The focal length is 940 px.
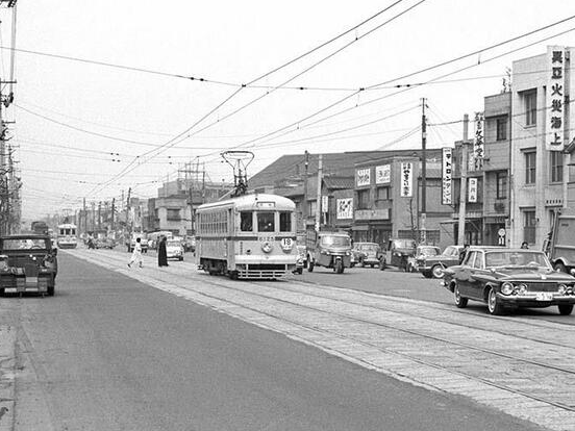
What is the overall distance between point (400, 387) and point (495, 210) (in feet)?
165

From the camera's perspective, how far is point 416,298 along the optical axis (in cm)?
2810

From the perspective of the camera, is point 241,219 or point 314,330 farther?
point 241,219

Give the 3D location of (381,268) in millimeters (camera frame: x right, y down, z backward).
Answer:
(5841, 3259, -58427)

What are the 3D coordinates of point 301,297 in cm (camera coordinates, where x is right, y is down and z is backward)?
(42, 245, -2816)

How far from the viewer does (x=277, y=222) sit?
38.6 m

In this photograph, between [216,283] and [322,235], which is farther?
[322,235]

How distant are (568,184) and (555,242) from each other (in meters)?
20.1

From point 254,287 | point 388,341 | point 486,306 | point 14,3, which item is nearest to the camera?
point 388,341

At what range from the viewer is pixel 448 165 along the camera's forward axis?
64.4m

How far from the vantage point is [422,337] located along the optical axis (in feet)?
55.4

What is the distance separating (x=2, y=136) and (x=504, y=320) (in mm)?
21668

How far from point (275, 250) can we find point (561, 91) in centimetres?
2026

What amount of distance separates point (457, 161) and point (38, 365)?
212ft

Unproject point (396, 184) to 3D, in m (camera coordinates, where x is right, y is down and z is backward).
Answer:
(8.93, -2.52, -77.34)

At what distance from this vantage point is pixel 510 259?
22.8 metres

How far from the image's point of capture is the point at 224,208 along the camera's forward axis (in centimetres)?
4030

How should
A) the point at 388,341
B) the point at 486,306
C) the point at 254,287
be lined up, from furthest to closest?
1. the point at 254,287
2. the point at 486,306
3. the point at 388,341

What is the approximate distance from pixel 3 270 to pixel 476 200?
40730 mm

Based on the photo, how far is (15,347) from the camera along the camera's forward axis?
1641cm

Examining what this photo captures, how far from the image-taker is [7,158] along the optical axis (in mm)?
74266

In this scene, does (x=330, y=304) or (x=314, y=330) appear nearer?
(x=314, y=330)

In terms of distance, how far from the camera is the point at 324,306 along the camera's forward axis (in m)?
24.4
